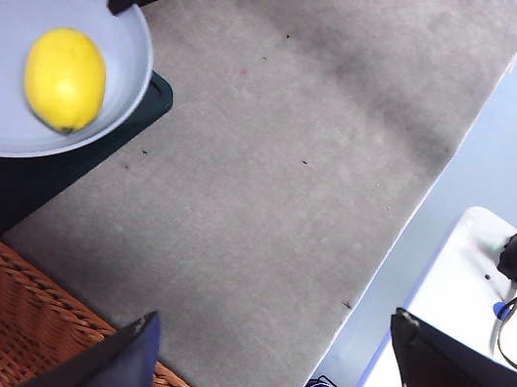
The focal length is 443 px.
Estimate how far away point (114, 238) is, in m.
0.398
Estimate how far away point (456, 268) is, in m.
0.466
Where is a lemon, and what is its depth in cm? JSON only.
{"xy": [65, 65], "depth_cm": 37.9}
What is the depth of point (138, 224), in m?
0.409
